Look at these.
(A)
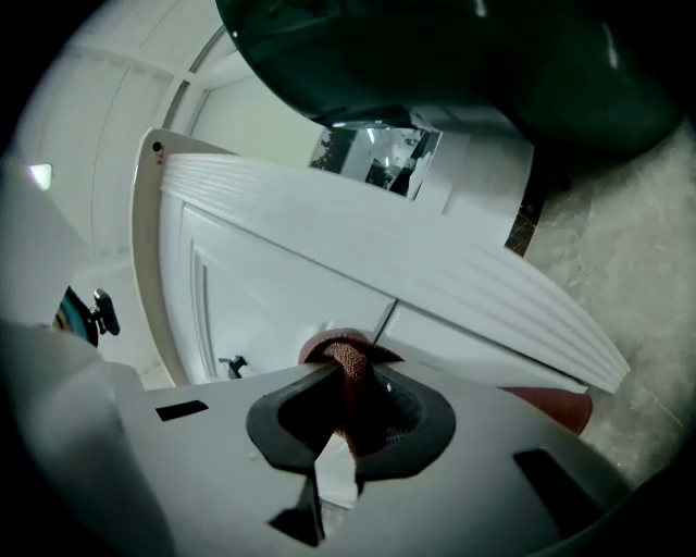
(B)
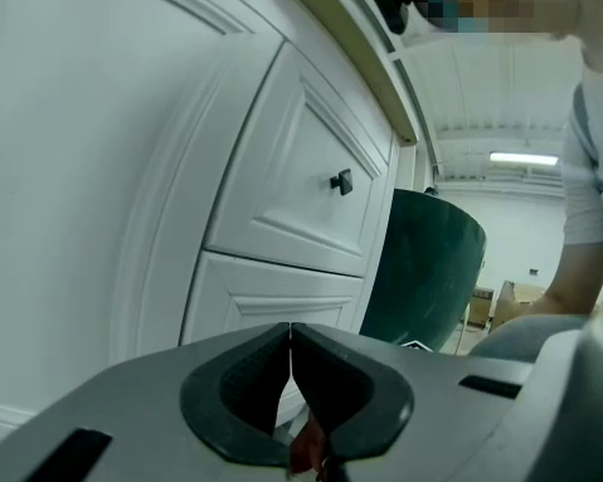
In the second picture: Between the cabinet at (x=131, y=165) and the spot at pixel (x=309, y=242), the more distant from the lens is the spot at pixel (x=309, y=242).
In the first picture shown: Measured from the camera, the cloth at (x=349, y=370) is 9 cm away.
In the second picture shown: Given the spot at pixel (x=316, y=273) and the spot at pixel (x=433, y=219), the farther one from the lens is the spot at pixel (x=433, y=219).
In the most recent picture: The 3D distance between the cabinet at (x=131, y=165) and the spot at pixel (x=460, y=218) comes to 65 cm.
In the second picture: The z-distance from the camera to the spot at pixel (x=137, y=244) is 9 cm.
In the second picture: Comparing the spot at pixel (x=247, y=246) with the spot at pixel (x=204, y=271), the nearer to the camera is the spot at pixel (x=204, y=271).
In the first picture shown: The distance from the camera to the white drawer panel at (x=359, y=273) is 8 cm.
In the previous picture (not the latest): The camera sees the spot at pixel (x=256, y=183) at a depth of 9 cm.
